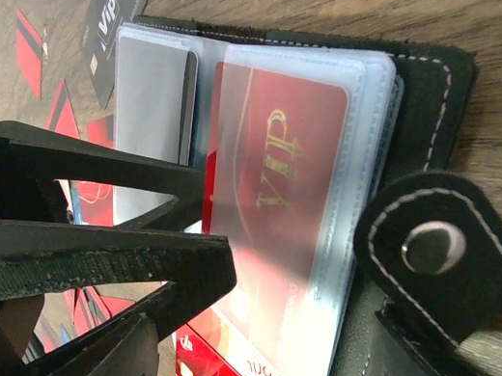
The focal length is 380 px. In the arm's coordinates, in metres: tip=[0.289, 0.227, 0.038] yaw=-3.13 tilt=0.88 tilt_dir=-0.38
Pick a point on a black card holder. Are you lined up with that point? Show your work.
Black card holder: at (438, 73)
Going straight down, the gripper lands at: (304, 319)
Error right in the picture ~ 0.032 m
Error up in the picture ~ 0.063 m
Picture right, in the arm's axes = (cos(yaw), sin(yaw)) = (cos(-3.13), sin(-3.13)) = (-1.000, -0.012)
Picture up, in the arm's axes = (-sin(yaw), cos(yaw)) = (0.012, -1.000)
Move = error right * picture right + error up * picture up = 0.032 * (-1.000, -0.012) + 0.063 * (0.012, -1.000) = (-0.031, -0.063) m
Target = tip + move = (0.289, 0.227) + (-0.031, -0.063) = (0.258, 0.164) m
Distance to move = sqrt((-0.031)**2 + (-0.063)**2) = 0.070 m
Lined up (within 0.02 m)? 0.070 >= 0.02, so no
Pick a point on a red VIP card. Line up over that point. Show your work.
Red VIP card: at (280, 124)
Going straight down, the gripper lands at: (304, 319)
Error right in the picture ~ -0.007 m
Error up in the picture ~ 0.054 m
Picture right, in the arm's axes = (cos(yaw), sin(yaw)) = (cos(-3.13), sin(-3.13)) = (-1.000, -0.012)
Picture up, in the arm's axes = (-sin(yaw), cos(yaw)) = (0.012, -1.000)
Move = error right * picture right + error up * picture up = -0.007 * (-1.000, -0.012) + 0.054 * (0.012, -1.000) = (0.008, -0.054) m
Target = tip + move = (0.289, 0.227) + (0.008, -0.054) = (0.297, 0.173) m
Distance to move = sqrt(0.008**2 + (-0.054)**2) = 0.055 m
Lined up to begin with (within 0.02 m)? 0.055 >= 0.02, so no
